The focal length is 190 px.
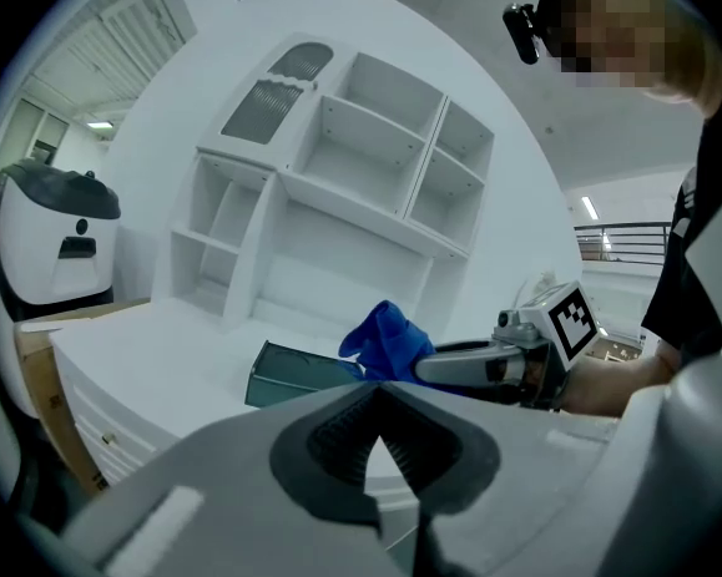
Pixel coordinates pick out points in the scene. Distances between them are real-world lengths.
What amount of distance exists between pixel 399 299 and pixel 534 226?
3.701ft

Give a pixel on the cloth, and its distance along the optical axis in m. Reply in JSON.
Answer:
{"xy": [385, 339], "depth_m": 0.163}

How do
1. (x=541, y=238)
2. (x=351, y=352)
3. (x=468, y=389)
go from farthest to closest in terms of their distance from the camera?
(x=541, y=238), (x=351, y=352), (x=468, y=389)

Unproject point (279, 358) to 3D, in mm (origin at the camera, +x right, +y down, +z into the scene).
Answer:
(-183, 156, 394)

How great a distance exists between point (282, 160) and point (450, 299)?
2.371ft

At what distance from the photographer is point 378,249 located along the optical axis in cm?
81.7

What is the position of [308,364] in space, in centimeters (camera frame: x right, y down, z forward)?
(-12.3, 17.6, 41.4)

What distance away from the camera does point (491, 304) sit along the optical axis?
37.98 inches

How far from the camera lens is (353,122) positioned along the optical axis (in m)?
0.559

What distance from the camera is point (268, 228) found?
606 millimetres

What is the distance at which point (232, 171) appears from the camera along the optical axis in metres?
0.508

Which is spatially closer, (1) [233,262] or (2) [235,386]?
(2) [235,386]

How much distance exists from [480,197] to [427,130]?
1.112ft

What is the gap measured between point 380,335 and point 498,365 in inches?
4.33

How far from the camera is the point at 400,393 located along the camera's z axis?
3.64 inches

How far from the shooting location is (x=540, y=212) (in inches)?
38.06

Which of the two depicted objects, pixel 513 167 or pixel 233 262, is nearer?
pixel 233 262

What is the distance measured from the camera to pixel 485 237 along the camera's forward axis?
0.907 m
